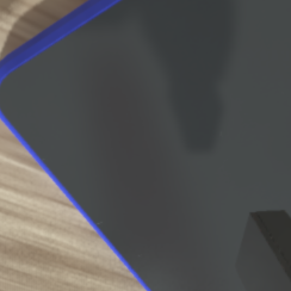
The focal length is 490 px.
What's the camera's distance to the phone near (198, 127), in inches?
About 5.3 in.
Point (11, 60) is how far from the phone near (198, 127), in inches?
About 2.0 in.
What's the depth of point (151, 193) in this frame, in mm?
About 146 mm.
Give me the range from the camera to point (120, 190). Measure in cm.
About 14.3 cm.
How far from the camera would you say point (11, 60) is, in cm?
About 11.6 cm.
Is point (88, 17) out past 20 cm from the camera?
No.
